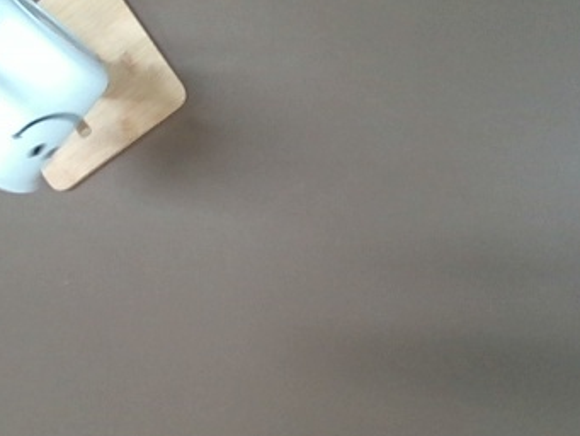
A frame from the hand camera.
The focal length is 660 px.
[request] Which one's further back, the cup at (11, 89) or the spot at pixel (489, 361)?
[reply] The spot at pixel (489, 361) is the more distant one.
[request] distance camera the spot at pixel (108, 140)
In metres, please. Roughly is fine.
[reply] I'd say 0.62 meters.
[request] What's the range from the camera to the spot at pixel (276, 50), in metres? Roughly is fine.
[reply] 0.63 meters.
